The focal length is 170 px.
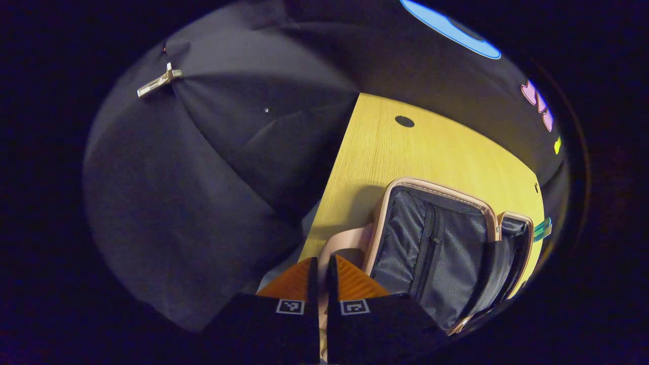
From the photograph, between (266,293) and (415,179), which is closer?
(266,293)

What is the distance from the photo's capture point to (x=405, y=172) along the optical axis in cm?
27.4

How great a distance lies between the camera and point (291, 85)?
1.029ft

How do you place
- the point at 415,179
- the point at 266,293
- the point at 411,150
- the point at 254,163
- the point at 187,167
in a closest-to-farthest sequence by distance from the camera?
the point at 266,293, the point at 415,179, the point at 187,167, the point at 411,150, the point at 254,163

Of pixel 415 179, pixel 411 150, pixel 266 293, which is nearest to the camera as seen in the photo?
pixel 266 293

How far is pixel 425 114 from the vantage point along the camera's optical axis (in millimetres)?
382

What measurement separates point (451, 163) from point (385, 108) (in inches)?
9.58

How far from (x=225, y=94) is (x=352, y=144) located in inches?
11.32

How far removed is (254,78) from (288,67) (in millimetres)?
83

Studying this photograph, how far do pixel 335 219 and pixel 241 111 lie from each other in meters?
0.309

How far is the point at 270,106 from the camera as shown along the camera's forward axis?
326mm

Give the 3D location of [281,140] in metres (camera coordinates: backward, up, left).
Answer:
(-0.398, 0.134, 0.119)

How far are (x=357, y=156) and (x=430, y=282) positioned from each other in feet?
0.856

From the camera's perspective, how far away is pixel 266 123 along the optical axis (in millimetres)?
347

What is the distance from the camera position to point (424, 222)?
184 millimetres

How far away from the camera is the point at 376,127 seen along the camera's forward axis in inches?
13.40

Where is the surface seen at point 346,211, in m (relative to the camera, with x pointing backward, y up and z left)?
(-0.237, -0.042, -0.026)

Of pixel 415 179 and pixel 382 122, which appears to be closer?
pixel 415 179

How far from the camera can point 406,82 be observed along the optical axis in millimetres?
320

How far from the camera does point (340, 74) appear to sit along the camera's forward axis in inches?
13.71

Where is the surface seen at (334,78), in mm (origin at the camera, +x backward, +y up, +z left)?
(-347, 325, -18)

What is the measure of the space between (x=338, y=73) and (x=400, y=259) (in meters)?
0.482

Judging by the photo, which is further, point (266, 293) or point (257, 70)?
point (257, 70)
